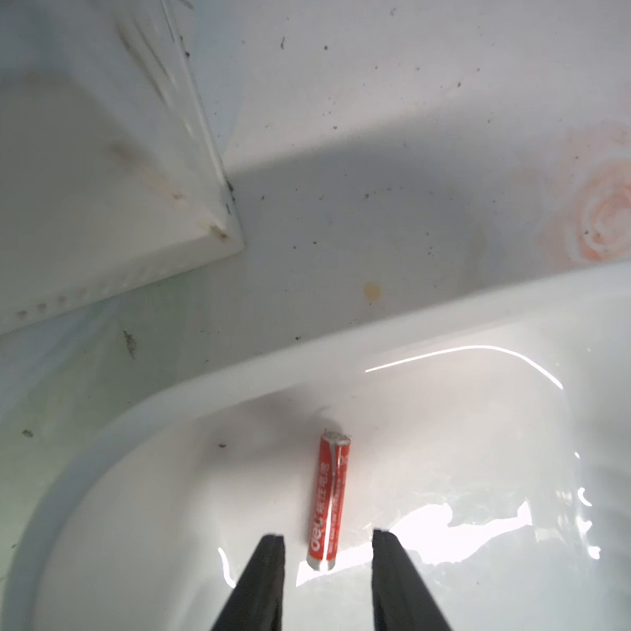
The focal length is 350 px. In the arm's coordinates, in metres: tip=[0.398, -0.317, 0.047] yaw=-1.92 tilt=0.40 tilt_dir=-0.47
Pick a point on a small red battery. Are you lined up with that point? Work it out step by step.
Small red battery: pixel (333, 450)
Where the gripper would land: (325, 490)
Error right in the image ≈ 0.003 m
Error up in the image ≈ 0.013 m
Image right, in the arm's axes = (cos(yaw), sin(yaw)) = (cos(-1.92), sin(-1.92)) = (-0.342, -0.940)
Image up, in the arm's axes = (-sin(yaw), cos(yaw)) = (0.940, -0.342)
Move = error right · image right + error up · image up = 0.003 · (-0.342, -0.940) + 0.013 · (0.940, -0.342) = (0.011, -0.007) m
Target = tip + move = (0.398, -0.317) + (0.011, -0.007) = (0.409, -0.324) m
Length of the move = √(0.011² + (-0.007)²) = 0.013 m
Lined up (within 0.02 m)? 0.013 < 0.02, so yes
